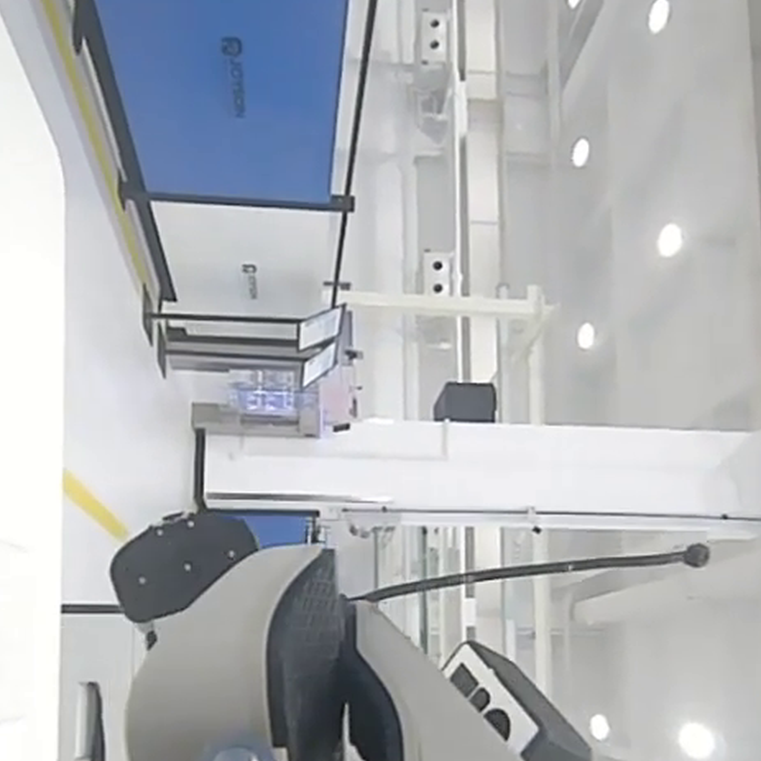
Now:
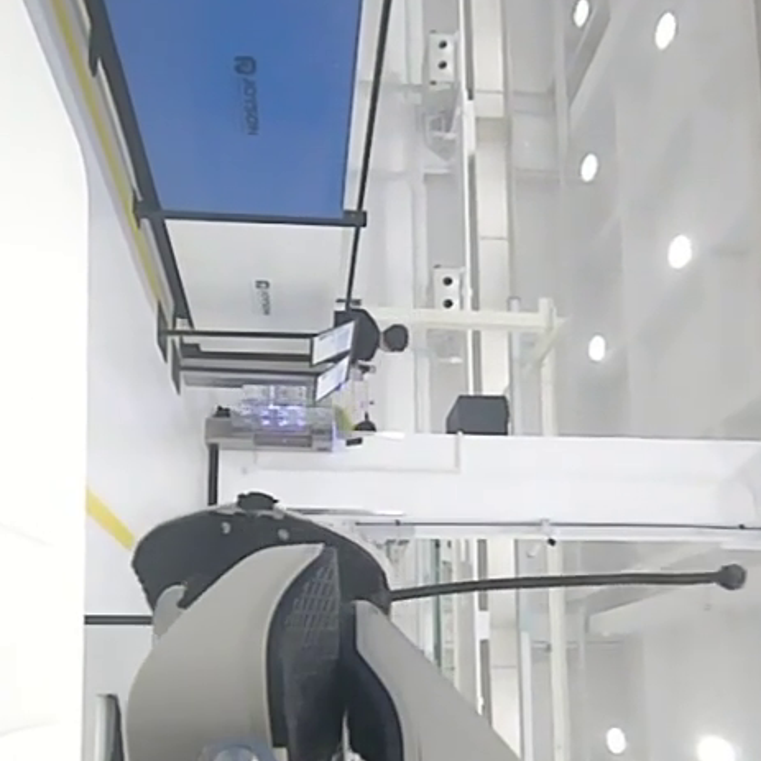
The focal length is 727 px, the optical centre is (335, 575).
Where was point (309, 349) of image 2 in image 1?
[296, 334]
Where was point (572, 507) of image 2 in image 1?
[558, 495]
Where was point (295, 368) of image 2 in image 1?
[281, 354]
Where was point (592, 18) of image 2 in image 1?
[586, 0]
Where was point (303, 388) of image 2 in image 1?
[290, 373]
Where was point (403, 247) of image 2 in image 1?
[393, 230]
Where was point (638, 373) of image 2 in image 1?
[626, 362]
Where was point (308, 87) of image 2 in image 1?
[296, 71]
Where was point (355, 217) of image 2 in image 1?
[343, 202]
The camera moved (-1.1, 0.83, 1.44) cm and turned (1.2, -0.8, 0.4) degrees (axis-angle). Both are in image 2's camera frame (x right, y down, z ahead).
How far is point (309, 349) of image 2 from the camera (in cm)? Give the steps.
Match in image 1: (296, 334)
Lens distortion: small
Without the rotation = (296, 334) rotated by (-1.2, 0.8, -0.4) degrees = (305, 351)
Disparity in x = 305 − 309 = -4 px, too small to triangulate
Depth by eye ≈ 304.9 cm
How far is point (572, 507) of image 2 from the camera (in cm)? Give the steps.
Match in image 1: (558, 495)
Lens distortion: small
Without the rotation = (558, 495) rotated by (-1.2, 0.8, -0.4) degrees = (568, 508)
Disparity in x = 568 − 572 = -4 px, too small to triangulate
Depth by eye ≈ 338.1 cm
